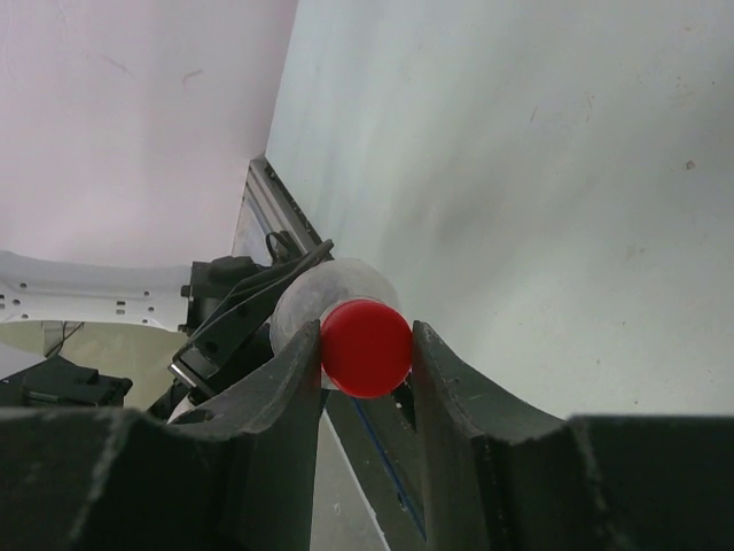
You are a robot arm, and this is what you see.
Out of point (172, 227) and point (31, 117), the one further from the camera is point (172, 227).
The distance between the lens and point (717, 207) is 21.1 cm.
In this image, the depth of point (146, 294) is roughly 47.2 cm.
